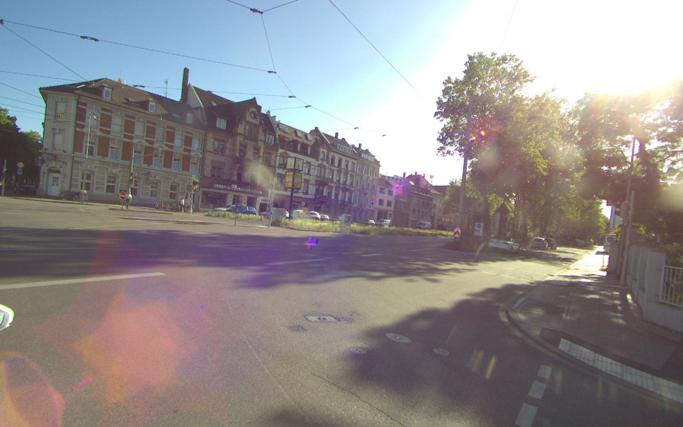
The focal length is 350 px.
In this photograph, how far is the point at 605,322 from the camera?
6.94 m

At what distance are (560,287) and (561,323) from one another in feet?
20.7

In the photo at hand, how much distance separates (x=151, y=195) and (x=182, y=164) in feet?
20.8

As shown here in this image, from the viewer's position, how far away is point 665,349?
560 centimetres

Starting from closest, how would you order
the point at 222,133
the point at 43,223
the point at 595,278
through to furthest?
the point at 43,223, the point at 595,278, the point at 222,133

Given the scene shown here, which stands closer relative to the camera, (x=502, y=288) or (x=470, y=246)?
(x=502, y=288)

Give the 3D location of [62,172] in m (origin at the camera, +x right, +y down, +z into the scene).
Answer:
(-30.44, -5.33, 38.08)

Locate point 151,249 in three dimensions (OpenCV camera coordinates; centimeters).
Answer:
(-535, 72, 980)

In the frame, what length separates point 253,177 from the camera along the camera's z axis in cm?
5789

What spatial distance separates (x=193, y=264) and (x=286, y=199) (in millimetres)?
56762

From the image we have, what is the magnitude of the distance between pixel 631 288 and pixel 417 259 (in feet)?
25.4

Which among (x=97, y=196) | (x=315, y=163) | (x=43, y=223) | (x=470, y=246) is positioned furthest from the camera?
(x=315, y=163)

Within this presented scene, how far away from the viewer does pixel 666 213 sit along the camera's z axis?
19.4 meters

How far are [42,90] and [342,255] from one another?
139 ft

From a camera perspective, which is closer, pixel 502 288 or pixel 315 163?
pixel 502 288

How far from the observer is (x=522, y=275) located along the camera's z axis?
1493 cm

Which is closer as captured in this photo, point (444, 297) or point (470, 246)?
point (444, 297)

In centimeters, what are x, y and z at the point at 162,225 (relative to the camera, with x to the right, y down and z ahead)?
(-902, 12, 1754)

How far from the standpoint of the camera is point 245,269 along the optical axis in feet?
27.9

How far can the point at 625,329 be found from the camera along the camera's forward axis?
21.5 ft

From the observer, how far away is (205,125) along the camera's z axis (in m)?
50.4

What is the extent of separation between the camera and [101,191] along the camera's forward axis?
4079 centimetres

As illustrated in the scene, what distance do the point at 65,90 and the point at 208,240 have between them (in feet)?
126
